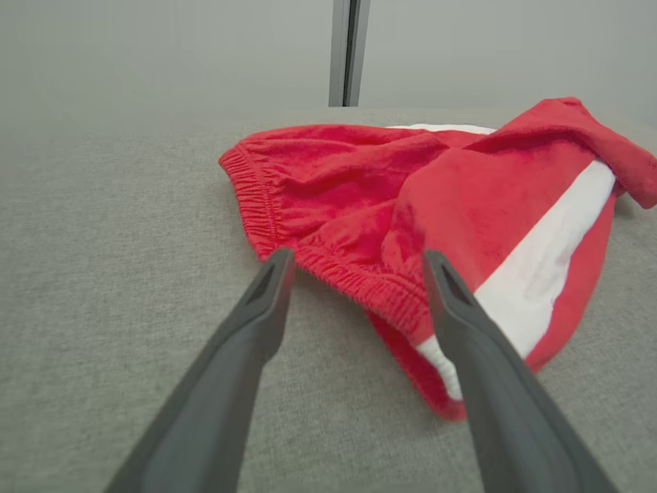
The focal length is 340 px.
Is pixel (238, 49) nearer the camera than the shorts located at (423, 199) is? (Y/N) N
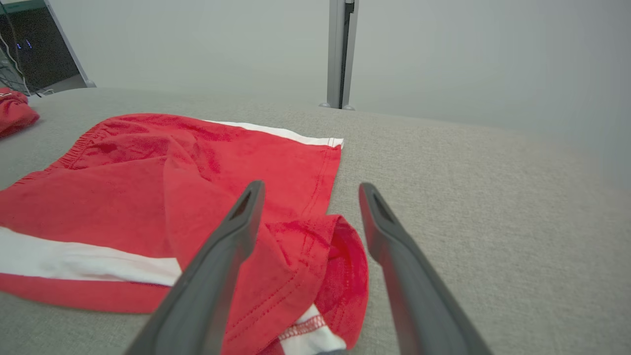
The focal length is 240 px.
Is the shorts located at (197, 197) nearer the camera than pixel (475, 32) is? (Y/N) Y
